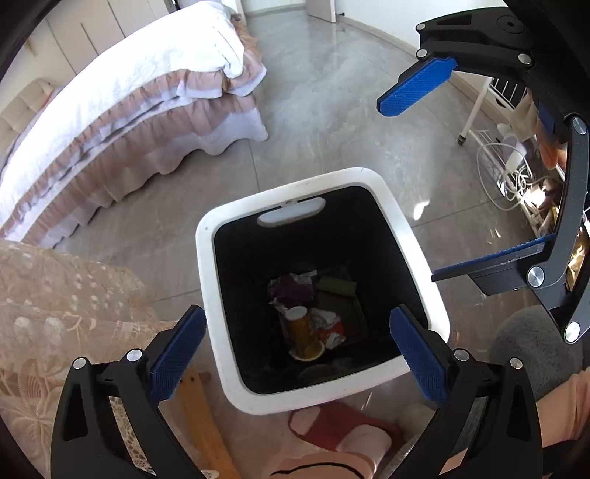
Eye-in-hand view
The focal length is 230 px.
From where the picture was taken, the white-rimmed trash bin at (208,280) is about 199 mm away.
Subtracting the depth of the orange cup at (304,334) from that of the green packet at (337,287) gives 79 mm.
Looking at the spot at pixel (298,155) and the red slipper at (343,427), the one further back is the spot at pixel (298,155).
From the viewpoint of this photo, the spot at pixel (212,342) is 175 mm away.
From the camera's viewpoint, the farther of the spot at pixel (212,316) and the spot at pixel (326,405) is the spot at pixel (326,405).
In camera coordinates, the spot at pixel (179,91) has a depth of 376 mm.
